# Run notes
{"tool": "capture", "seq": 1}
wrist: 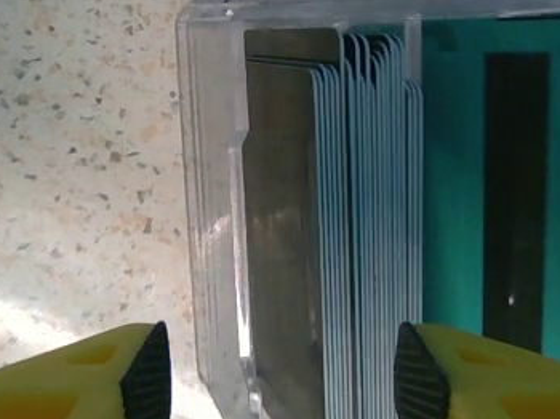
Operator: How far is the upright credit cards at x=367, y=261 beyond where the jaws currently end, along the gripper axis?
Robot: 0.021 metres
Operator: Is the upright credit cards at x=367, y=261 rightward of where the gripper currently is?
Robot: Yes
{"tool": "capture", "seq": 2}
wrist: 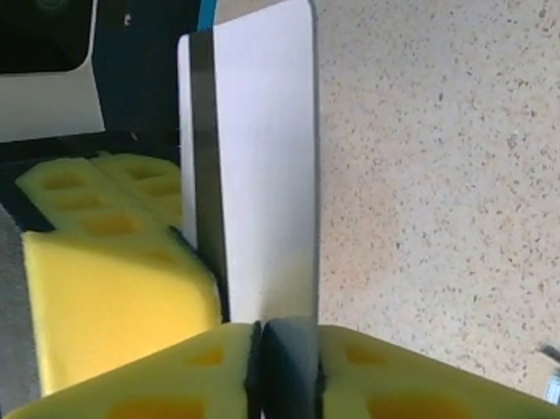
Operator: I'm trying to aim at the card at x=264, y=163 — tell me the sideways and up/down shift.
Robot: Left: 0.003 metres; up: 0.030 metres
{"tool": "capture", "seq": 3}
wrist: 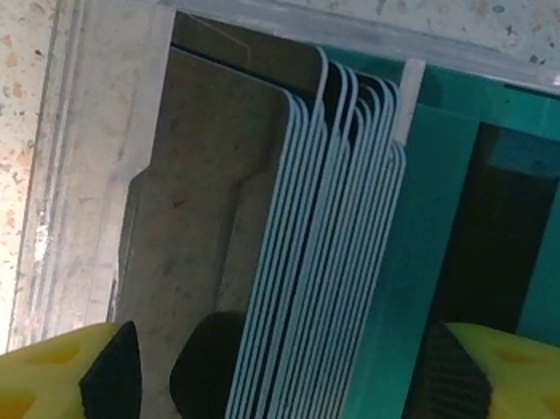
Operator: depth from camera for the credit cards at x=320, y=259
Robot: 0.085 metres
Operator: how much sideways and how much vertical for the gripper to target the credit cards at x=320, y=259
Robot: Right: 0.005 metres; up: 0.018 metres
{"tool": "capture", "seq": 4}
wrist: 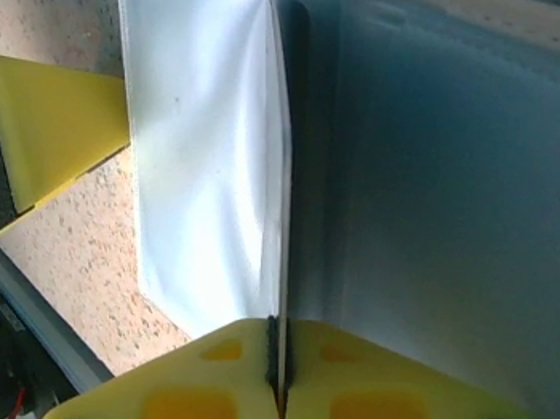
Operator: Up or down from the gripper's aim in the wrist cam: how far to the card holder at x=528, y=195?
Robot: Up: 0.030 metres
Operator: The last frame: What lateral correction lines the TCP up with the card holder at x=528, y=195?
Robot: Right: 0.030 metres
